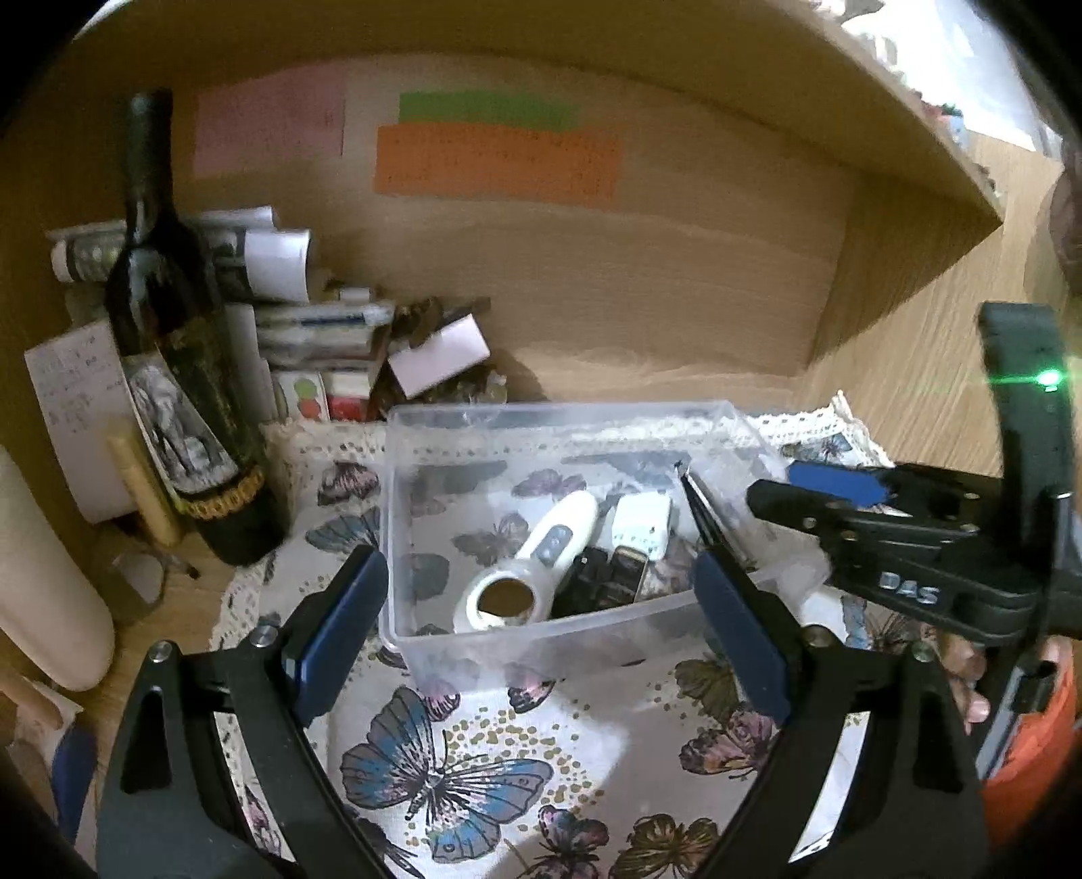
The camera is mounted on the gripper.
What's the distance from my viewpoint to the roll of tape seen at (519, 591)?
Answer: 194 mm
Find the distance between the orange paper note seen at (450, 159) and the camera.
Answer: 274 mm
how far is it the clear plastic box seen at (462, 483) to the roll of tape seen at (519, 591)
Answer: 126 mm
